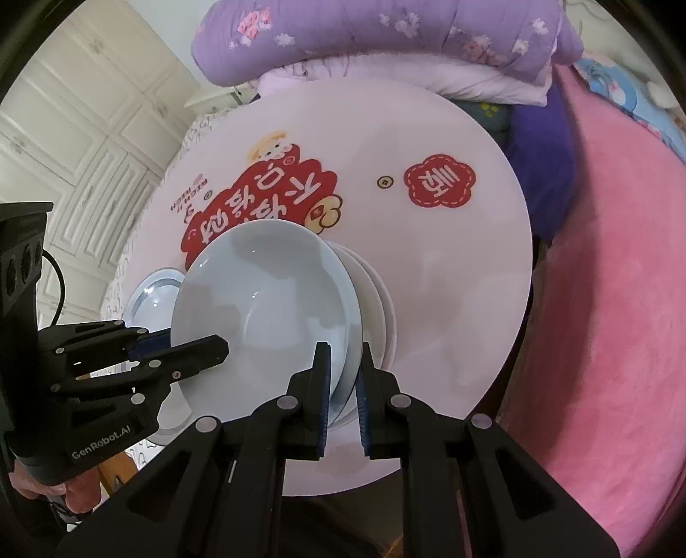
Input: Give me the depth of the spot at pixel (360, 246).
(a) 6.0 centimetres
(b) 3.0 centimetres
(c) 12.0 centimetres
(d) 24.2 centimetres
Output: d
Input: Report the depth value at the spot at pixel (306, 441).
(a) 10.4 centimetres
(b) 6.5 centimetres
(c) 26.0 centimetres
(d) 16.4 centimetres
Output: b
Input: Does the spot at pixel (254, 187) or the spot at pixel (521, 285) sit farther from the camera?
(a) the spot at pixel (254, 187)
(b) the spot at pixel (521, 285)
Output: a
Input: Camera-to-spot at pixel (248, 242) range?
(a) 30.2 centimetres
(b) 3.9 centimetres
(c) 15.3 centimetres
(d) 7.8 centimetres
Output: c
